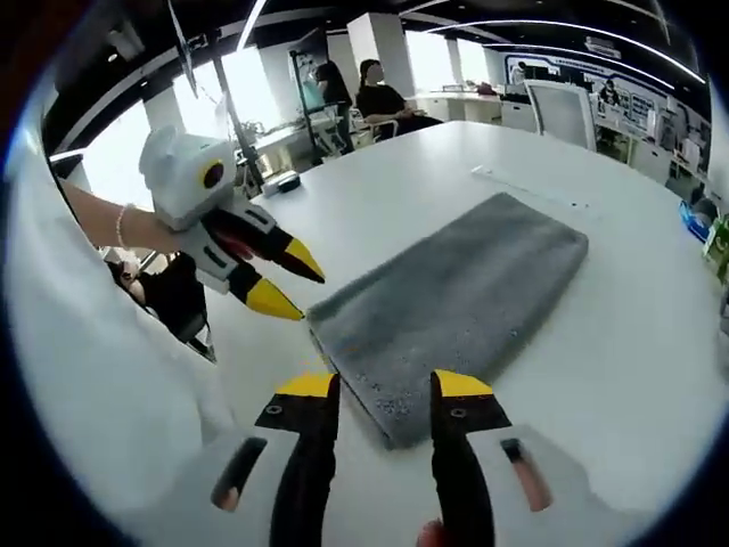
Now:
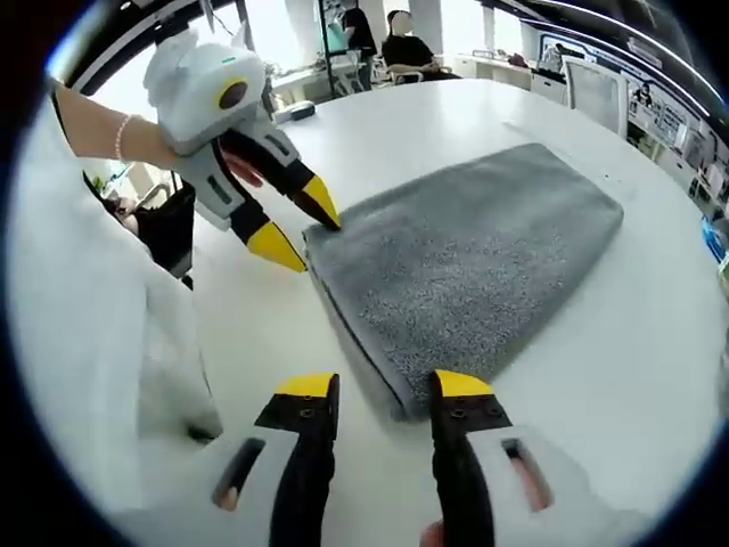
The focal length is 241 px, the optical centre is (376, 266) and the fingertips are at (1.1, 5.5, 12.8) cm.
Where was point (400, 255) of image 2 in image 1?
[383, 327]
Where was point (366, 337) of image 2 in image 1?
[362, 393]
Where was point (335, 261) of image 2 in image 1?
[333, 336]
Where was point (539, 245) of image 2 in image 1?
[503, 300]
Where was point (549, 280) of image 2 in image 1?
[511, 328]
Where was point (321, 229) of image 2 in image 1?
[319, 312]
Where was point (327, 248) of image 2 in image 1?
[325, 327]
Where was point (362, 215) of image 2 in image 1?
[352, 297]
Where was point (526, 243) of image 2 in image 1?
[492, 299]
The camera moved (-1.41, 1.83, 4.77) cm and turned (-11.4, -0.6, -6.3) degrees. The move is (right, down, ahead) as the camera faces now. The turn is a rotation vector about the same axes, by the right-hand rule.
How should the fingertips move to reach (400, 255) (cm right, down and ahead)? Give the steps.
In image 1: (383, 327)
Lens distortion: too large to triangulate
Depth by eye ≈ 17.2 cm
Right of the camera = (x − centre x) × depth ÷ focal length = (400 − 376) × 17.2 ÷ 241 = 1.7 cm
Down from the camera = (y − centre y) × depth ÷ focal length = (255 − 266) × 17.2 ÷ 241 = -0.8 cm
Offset = (right, down, depth) − fingertips = (1.7, -0.8, 17.2) − (1.1, 5.5, 12.8) = (0.6, -6.3, 4.4) cm
Is that point where the fingertips would close? no
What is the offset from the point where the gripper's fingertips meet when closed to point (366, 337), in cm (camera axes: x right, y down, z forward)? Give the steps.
In image 1: (362, 393)
Lens distortion: too large to triangulate
Depth by eye ≈ 13.8 cm
Right of the camera = (x − centre x) × depth ÷ focal length = (366 − 376) × 13.8 ÷ 241 = -0.6 cm
Down from the camera = (y − centre y) × depth ÷ focal length = (337 − 266) × 13.8 ÷ 241 = 4.1 cm
Offset = (right, down, depth) − fingertips = (-0.6, 4.1, 13.8) − (1.1, 5.5, 12.8) = (-1.7, -1.4, 1.0) cm
Is that point where the fingertips would close? maybe
